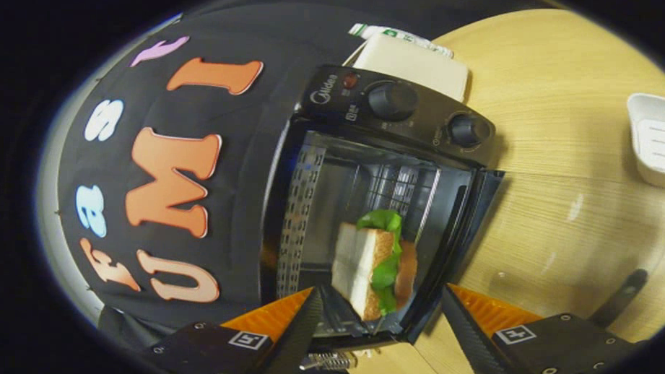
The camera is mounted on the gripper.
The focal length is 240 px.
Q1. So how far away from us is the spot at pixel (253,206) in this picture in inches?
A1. About 27.7 inches

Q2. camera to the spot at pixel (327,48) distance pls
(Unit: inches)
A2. About 24.5 inches

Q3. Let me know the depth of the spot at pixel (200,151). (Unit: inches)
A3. About 24.7 inches

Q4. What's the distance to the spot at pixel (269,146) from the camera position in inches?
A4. About 26.5 inches

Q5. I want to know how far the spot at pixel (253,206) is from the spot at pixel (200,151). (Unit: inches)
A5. About 10.2 inches

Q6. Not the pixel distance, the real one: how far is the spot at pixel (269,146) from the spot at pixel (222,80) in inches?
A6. About 11.8 inches

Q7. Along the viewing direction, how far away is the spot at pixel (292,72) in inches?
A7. About 24.8 inches

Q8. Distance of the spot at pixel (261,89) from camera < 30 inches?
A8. Yes

